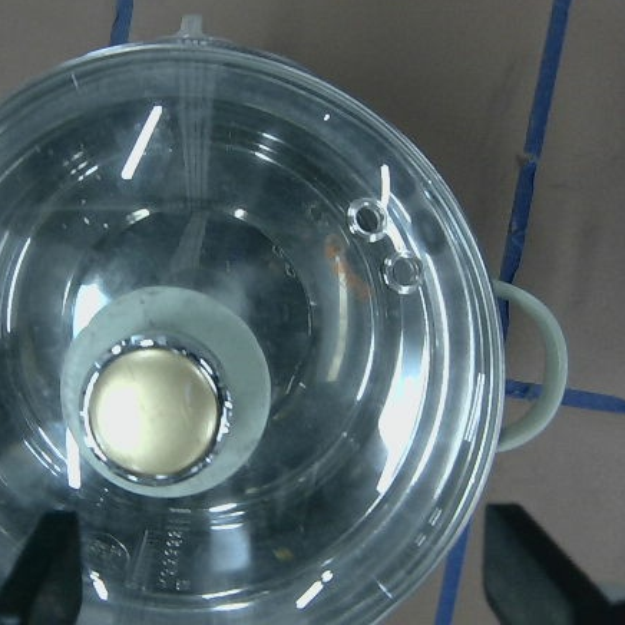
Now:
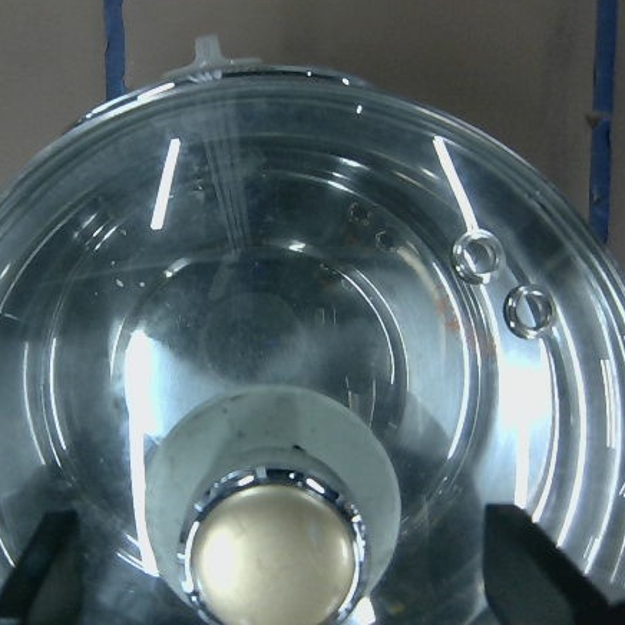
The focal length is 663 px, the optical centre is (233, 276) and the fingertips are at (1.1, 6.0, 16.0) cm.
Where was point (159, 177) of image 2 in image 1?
[138, 133]
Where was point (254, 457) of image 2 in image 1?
[157, 331]
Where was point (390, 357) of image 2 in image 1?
[306, 321]
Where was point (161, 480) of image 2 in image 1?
[81, 350]
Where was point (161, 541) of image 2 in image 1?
[71, 399]
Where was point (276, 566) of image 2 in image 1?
[154, 411]
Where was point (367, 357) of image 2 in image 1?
[287, 318]
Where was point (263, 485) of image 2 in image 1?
[159, 349]
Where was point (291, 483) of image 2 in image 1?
[182, 356]
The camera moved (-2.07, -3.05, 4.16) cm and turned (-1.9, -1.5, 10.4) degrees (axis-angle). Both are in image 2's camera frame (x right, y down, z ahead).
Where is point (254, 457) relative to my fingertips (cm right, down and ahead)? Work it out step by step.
In image 1: (157, 331)
Lens distortion: small
Without the rotation = (157, 331) rotated by (1.9, 1.5, -10.4) degrees = (184, 320)
Shift in y = 320 - 457 = -137 px
Pixels from centre = 320 - 276 = 44 px
Depth = (focal length * move down - pixels from centre * move ahead) / shift = (663 * (-3.05) - 44 * 4.16) / (-137) = (-2022.15 - 183.04) / (-137) = -2205.19 / (-137) = 16.1 cm
Right of the camera = (x - centre x) * depth / focal length = (254 - 233) * 16.1 / 663 = 0.5 cm
Down from the camera = (y - centre y) * depth / focal length = (457 - 276) * 16.1 / 663 = 4.4 cm
From the fingertips = (right, down, depth) - fingertips = (0.5, 4.4, 16.1) - (1.1, 6.0, 16.0) = (-0.6, -1.6, 0.1) cm
Between the fingers? maybe
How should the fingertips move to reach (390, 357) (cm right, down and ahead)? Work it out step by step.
In image 1: (306, 321)
Lens distortion: small
Without the rotation = (306, 321) rotated by (1.9, 1.5, -10.4) degrees = (328, 284)
Shift in y = 284 - 357 = -73 px
Pixels from centre = 284 - 276 = 8 px
Depth = (focal length * move down - pixels from centre * move ahead) / shift = (663 * (-3.05) - 8 * 4.16) / (-73) = (-2022.15 - 33.28) / (-73) = -2055.43 / (-73) = 28.2 cm
Right of the camera = (x - centre x) * depth / focal length = (390 - 233) * 28.2 / 663 = 6.7 cm
Down from the camera = (y - centre y) * depth / focal length = (357 - 276) * 28.2 / 663 = 3.4 cm
From the fingertips = (right, down, depth) - fingertips = (6.7, 3.4, 28.2) - (1.1, 6.0, 16.0) = (5.6, -2.6, 12.2) cm
Between the fingers? no
